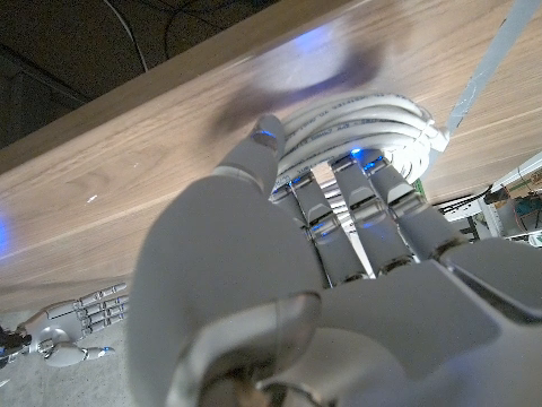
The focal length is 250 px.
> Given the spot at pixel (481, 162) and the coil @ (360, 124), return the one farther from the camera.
spot at pixel (481, 162)
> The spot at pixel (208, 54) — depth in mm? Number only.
157
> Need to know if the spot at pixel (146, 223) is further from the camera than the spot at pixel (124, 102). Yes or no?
Yes
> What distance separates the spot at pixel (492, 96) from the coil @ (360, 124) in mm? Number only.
200
